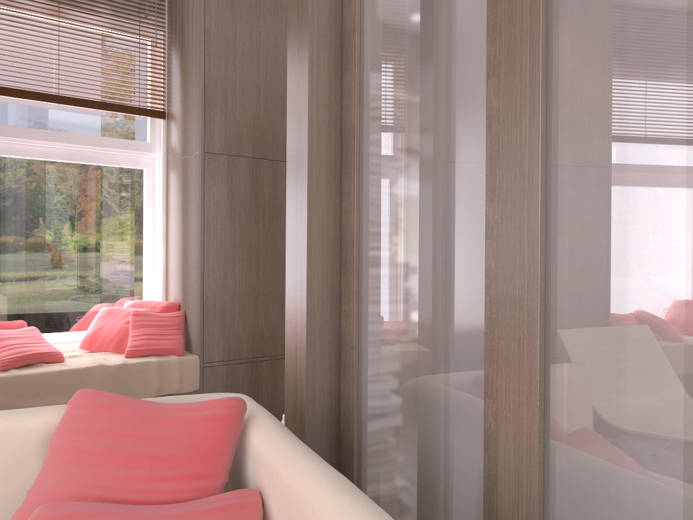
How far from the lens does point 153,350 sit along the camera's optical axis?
3.64 metres

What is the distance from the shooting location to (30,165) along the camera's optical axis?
3.81m

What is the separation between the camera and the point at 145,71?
4.10 m

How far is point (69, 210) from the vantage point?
13.0 ft

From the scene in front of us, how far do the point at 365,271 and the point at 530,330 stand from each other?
2.43 feet

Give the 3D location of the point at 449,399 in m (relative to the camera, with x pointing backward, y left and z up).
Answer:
(-1.27, -0.22, -0.30)

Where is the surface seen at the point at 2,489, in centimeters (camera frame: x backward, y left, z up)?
(-148, 85, -56)

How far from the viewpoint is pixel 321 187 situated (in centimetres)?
176

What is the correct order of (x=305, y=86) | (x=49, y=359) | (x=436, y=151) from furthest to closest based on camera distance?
(x=49, y=359)
(x=305, y=86)
(x=436, y=151)

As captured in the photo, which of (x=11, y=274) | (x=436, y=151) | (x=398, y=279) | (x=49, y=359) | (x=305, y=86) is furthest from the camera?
(x=11, y=274)

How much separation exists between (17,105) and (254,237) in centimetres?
167

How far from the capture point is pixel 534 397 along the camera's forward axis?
95 centimetres

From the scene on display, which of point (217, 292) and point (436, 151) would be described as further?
point (217, 292)

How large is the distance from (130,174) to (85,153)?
318 mm

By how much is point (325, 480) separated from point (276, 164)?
3.19m

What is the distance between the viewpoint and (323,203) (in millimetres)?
1762

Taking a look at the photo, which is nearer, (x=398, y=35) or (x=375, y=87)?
(x=398, y=35)

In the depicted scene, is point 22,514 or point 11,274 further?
point 11,274

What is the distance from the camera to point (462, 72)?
123cm

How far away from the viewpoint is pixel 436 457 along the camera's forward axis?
4.33 feet

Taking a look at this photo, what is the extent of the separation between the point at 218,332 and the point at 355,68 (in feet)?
8.16

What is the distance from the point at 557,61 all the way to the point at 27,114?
3702mm

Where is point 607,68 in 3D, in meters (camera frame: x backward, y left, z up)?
(-0.83, -0.36, 0.27)
